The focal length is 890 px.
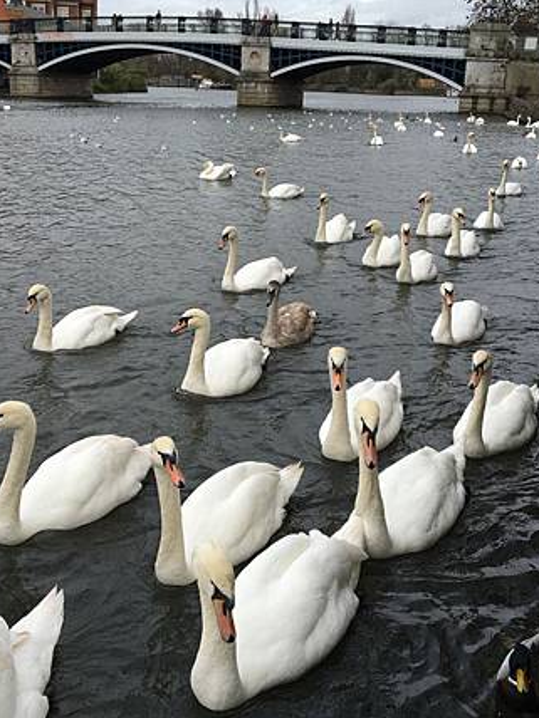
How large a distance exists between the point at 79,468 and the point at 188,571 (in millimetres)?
1349

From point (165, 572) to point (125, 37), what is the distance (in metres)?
63.2

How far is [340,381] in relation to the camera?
7.25 m

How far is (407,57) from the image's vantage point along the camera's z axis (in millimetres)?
61047

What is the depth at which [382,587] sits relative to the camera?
5.96 m

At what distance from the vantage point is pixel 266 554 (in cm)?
545

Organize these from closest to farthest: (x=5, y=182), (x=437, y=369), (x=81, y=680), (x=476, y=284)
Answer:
(x=81, y=680)
(x=437, y=369)
(x=476, y=284)
(x=5, y=182)

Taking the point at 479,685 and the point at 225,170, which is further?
the point at 225,170

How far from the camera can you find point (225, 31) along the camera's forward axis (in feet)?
217

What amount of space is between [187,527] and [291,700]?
4.99 feet

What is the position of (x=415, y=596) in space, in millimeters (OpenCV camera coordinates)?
(952, 1552, 5884)

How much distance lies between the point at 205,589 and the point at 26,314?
771 cm

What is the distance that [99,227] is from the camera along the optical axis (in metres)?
17.3

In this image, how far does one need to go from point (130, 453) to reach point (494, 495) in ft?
9.64

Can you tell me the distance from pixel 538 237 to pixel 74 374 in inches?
462

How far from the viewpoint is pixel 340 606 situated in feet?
17.6

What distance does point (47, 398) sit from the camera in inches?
351

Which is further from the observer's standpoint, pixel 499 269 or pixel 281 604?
pixel 499 269

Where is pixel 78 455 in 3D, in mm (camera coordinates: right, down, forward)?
(-1481, 747, 6813)

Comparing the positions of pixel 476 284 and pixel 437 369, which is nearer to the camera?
pixel 437 369

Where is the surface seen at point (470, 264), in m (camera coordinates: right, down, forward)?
(3.44, -1.62, 15.31)

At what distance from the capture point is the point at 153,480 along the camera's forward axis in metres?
7.32

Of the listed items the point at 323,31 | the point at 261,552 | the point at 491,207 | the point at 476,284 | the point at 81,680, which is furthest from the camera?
the point at 323,31
